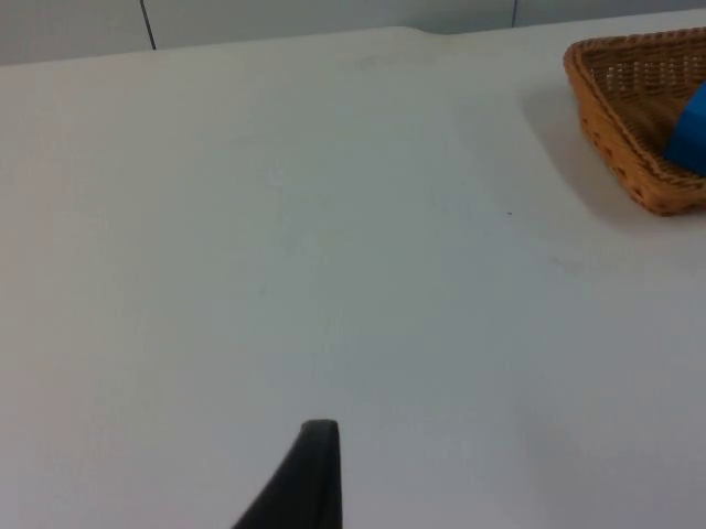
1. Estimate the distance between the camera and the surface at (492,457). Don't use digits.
Four hundred sixteen millimetres
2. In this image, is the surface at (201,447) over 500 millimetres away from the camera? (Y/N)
N
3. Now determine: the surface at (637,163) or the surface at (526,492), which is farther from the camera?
The surface at (637,163)
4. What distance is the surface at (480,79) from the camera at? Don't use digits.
Six hundred eighty-three millimetres
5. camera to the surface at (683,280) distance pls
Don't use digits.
Five hundred ten millimetres
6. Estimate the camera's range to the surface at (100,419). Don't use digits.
Four hundred thirty-three millimetres
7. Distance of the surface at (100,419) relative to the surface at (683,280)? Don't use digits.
Four hundred twenty-three millimetres
